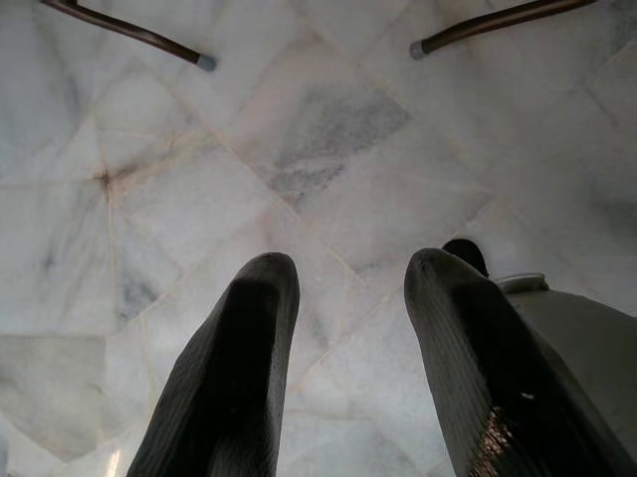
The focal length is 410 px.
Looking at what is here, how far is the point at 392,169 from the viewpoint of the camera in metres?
0.669

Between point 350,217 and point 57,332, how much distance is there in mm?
675

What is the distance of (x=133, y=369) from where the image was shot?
79.5cm

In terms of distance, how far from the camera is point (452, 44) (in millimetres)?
649

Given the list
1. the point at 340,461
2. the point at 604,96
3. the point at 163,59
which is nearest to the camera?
the point at 604,96

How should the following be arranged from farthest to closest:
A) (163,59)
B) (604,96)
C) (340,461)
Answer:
(163,59) > (340,461) > (604,96)

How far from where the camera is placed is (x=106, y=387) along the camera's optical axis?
81.5 centimetres

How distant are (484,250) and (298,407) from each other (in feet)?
1.344

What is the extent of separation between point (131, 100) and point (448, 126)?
2.044 feet

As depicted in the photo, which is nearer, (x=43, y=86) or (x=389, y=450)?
(x=389, y=450)

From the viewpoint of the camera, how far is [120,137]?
81.8 cm

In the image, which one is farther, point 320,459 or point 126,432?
point 126,432

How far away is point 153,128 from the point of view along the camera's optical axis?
31.34 inches

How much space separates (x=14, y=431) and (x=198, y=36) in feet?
3.056

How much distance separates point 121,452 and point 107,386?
5.34 inches

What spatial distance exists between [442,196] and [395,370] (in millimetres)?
293

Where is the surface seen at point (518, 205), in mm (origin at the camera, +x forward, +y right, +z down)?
(619, 301, -51)

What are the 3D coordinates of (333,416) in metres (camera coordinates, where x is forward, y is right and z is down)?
(0.683, 0.019, 0.304)

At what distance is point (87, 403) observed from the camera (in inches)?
32.65

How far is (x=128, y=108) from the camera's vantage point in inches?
32.18

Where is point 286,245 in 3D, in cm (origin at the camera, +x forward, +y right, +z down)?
(71.1, -6.4, 1.3)

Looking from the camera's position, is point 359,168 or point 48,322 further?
point 48,322

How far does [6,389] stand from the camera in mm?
885
